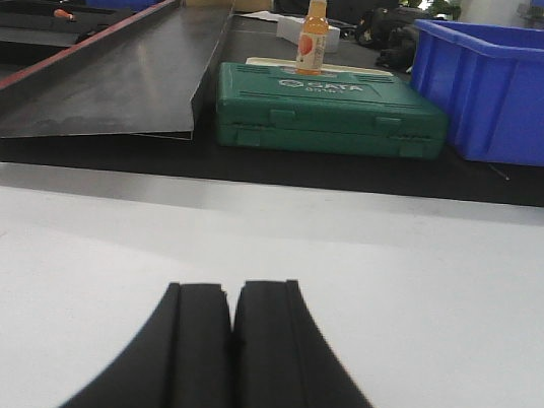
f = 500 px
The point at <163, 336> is 22.3 cm above the tabletop.
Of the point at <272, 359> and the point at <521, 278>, the point at <272, 359> is higher.
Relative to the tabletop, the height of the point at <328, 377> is 22.6 cm.
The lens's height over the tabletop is 28.7 cm.
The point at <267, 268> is 0.0 cm above the tabletop.
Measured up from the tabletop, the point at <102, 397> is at 22.6 cm.
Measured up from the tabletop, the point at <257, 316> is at 22.4 cm.
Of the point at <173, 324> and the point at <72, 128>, the point at <72, 128> is lower.
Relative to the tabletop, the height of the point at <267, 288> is 22.4 cm.
